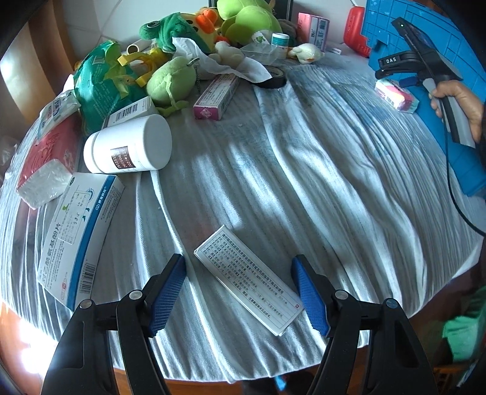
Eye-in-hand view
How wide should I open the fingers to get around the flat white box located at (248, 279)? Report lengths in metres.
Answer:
~0.026 metres.
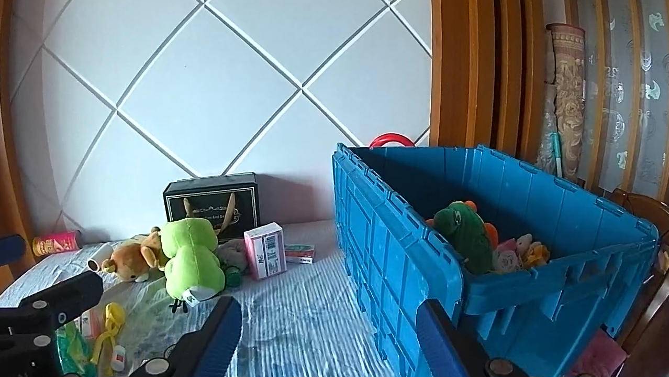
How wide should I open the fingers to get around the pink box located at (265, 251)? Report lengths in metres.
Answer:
~0.090 metres.
